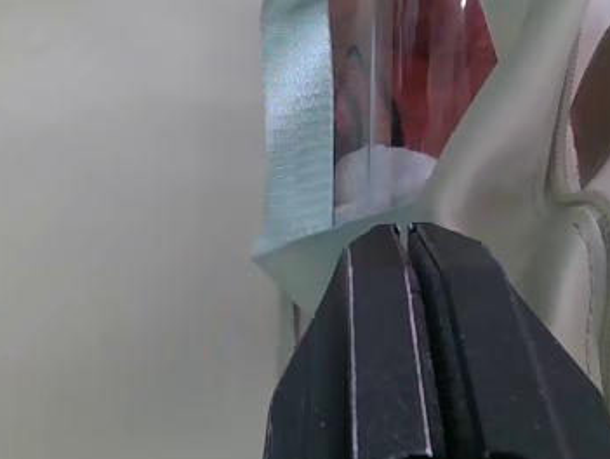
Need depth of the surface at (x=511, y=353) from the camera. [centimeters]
6.4 centimetres.

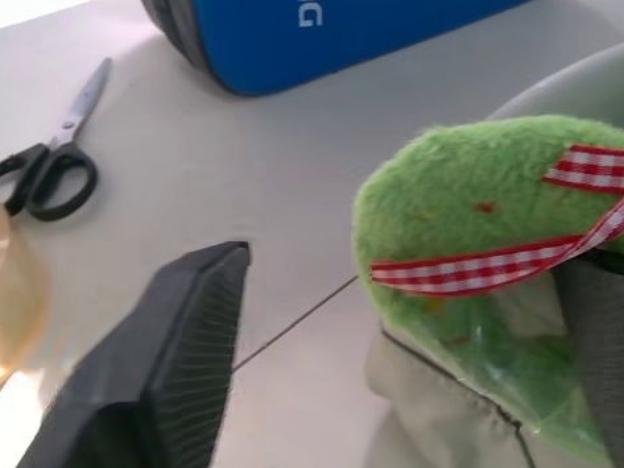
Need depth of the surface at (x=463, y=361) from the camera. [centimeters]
10.1 centimetres.

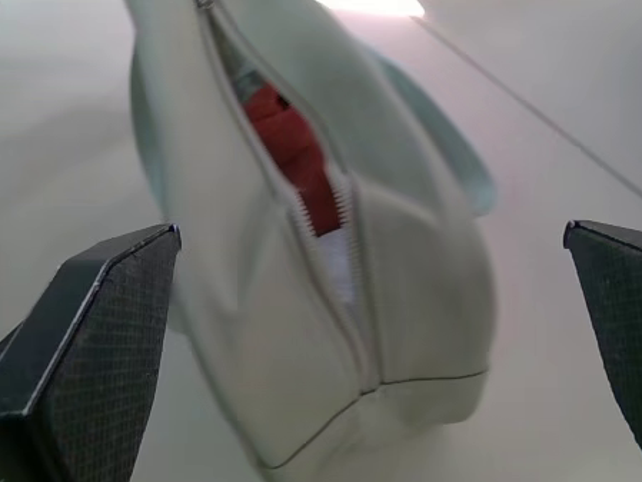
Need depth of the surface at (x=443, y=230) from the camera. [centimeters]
17.0 centimetres.

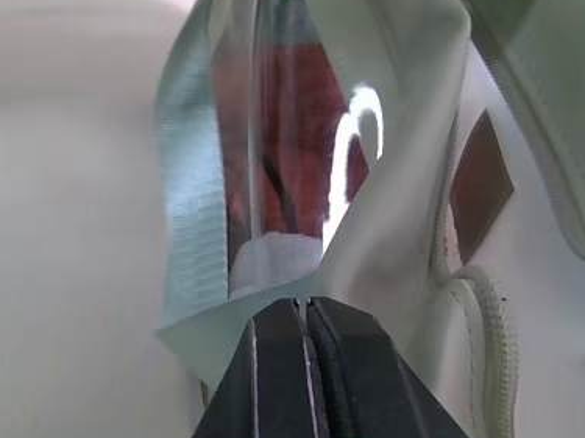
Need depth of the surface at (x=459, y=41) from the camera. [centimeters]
13.0 centimetres.

